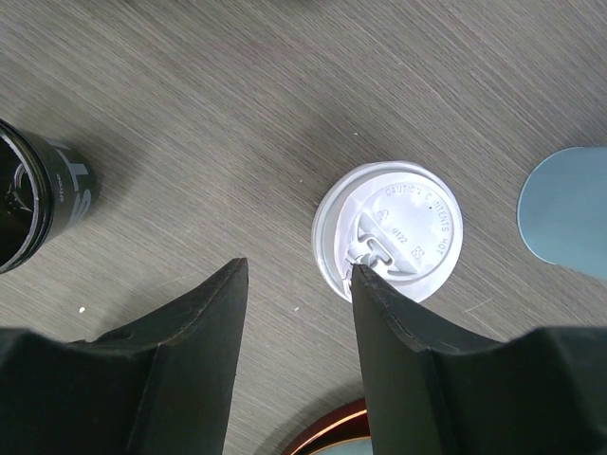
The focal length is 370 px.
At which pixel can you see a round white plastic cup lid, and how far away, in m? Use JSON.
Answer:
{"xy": [403, 232], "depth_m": 0.211}

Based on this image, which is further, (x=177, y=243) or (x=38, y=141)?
(x=177, y=243)

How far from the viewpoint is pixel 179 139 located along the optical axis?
11.10 inches

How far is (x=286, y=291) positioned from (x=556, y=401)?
28.4 cm

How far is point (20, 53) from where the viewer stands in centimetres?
25.9

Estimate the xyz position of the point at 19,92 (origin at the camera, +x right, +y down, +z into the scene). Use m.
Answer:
(-0.204, -0.096, 0.263)

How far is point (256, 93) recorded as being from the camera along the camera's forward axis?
0.283m

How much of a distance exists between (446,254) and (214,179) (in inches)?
7.01

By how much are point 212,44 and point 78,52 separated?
3.76 inches

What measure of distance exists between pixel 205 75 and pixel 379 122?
0.458 feet

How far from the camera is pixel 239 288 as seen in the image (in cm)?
13.2

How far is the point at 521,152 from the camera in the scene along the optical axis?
31.7 centimetres

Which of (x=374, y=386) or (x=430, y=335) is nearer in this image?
(x=430, y=335)

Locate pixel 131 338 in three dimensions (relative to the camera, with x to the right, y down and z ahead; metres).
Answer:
(-0.034, 0.022, 0.072)

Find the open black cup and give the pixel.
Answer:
(33, 199)

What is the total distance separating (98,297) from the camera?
295mm

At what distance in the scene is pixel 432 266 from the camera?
0.705 feet

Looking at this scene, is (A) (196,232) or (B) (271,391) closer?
(A) (196,232)

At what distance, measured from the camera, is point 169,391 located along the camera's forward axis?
0.212 ft
